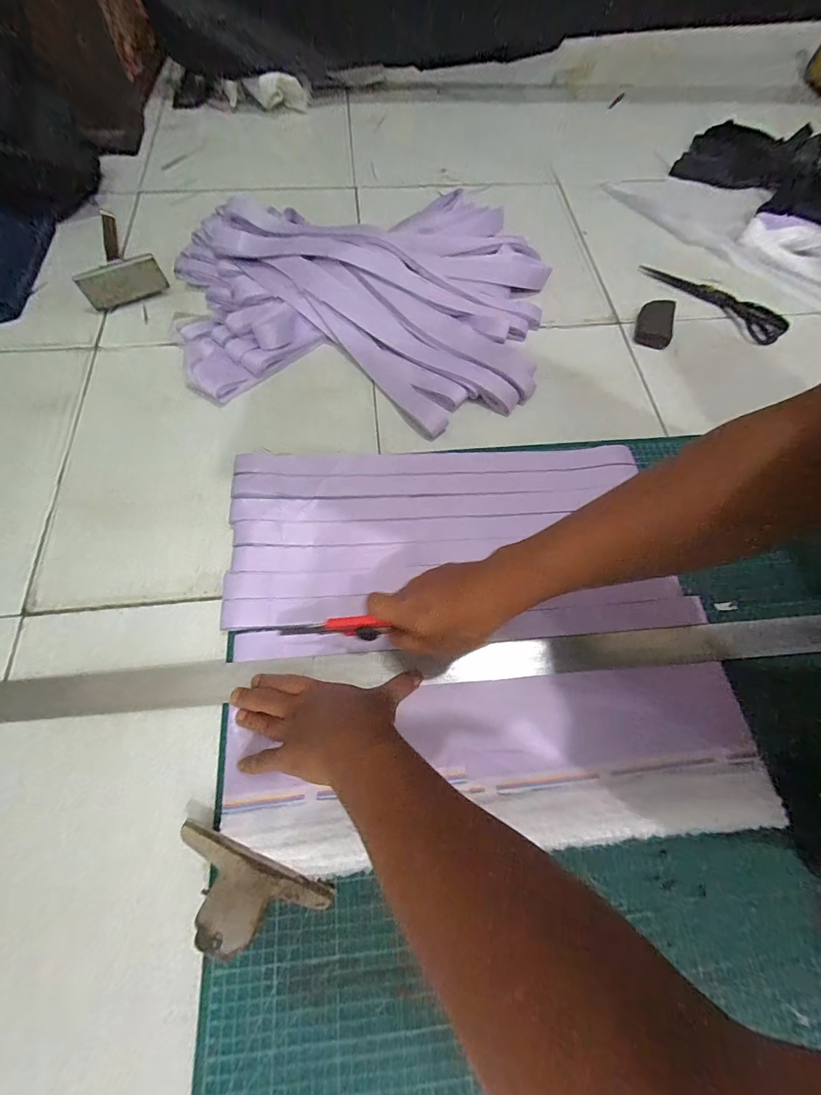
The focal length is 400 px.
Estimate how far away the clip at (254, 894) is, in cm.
33.3
